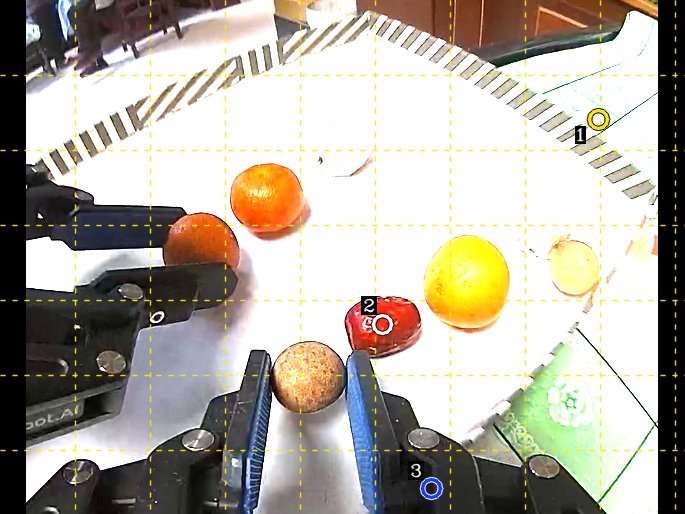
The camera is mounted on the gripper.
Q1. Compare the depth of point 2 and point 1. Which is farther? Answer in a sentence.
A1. That would be point 1.

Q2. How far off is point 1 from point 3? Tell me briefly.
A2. 12.0 inches

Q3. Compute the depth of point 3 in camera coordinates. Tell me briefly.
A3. Close to 2.5 inches.

